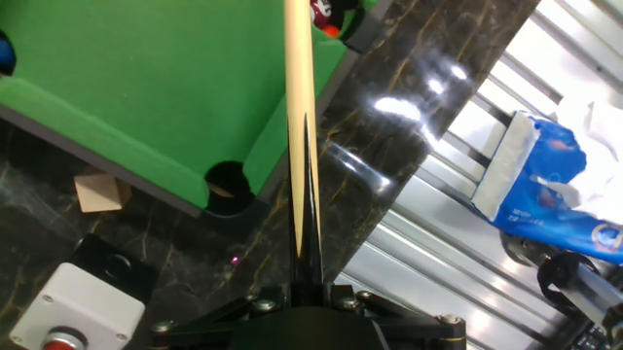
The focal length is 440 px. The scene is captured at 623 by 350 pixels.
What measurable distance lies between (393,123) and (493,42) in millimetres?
103

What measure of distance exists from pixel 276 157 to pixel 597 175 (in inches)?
9.51

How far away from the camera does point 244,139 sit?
0.314m

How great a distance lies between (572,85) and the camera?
1.253ft

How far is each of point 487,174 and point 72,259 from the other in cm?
34.8

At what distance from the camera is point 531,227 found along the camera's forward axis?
381 millimetres

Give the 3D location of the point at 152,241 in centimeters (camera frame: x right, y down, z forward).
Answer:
(-14.2, 6.2, 38.6)

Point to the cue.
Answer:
(299, 116)

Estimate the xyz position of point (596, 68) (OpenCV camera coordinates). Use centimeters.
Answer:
(24.2, -8.8, 37.9)

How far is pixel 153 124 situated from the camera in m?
0.302

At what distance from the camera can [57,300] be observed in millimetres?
309

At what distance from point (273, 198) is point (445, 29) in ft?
0.657

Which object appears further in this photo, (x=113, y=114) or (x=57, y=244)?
(x=57, y=244)

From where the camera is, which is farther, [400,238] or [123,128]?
[400,238]

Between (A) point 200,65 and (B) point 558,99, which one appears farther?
(B) point 558,99

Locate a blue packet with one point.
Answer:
[555,185]

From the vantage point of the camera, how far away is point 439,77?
1.200 feet

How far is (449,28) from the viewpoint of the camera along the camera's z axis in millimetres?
354

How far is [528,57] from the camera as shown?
37.0cm
